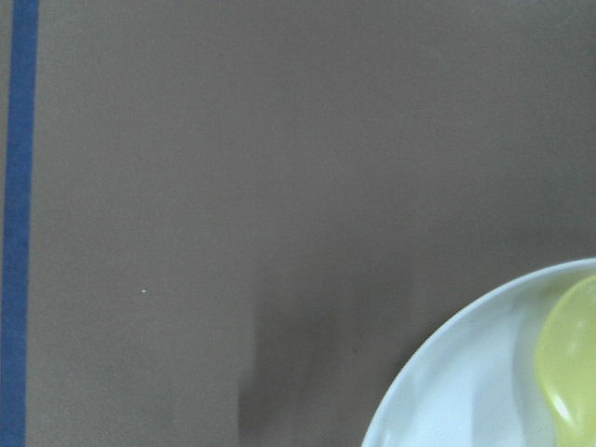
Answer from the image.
Prompt: Find the distance between the surface at (147, 381) and the camera.
(A) 17 cm
(B) 41 cm
(C) 11 cm
(D) 27 cm
Response: A

Prompt: So how far away from us is the surface at (128, 101) in this picture?
(A) 10 cm
(B) 17 cm
Response: B

Prompt: Can you tell if the surface at (33, 413) is more than 40 cm away from the camera?
(A) No
(B) Yes
Response: A

